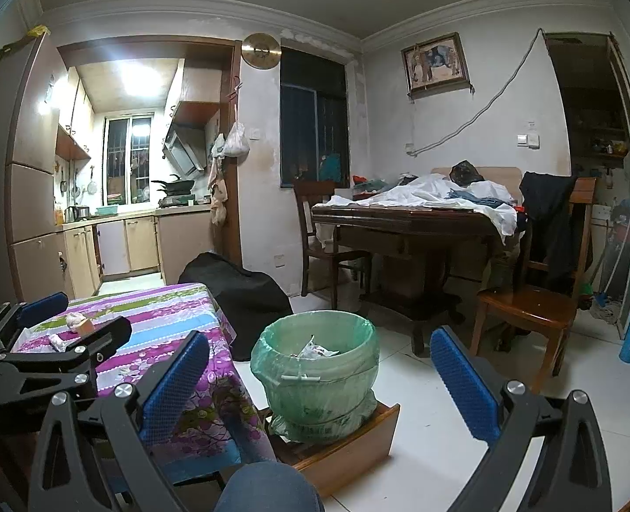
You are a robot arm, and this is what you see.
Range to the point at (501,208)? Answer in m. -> ~0.867 meters.
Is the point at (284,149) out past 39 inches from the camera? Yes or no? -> Yes.
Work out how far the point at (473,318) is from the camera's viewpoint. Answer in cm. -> ~151.8 centimeters.
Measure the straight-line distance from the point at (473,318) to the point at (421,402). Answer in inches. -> ~34.9 inches.
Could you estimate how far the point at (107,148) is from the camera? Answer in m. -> ~2.763 meters.
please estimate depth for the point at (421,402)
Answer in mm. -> ~900 millimeters.
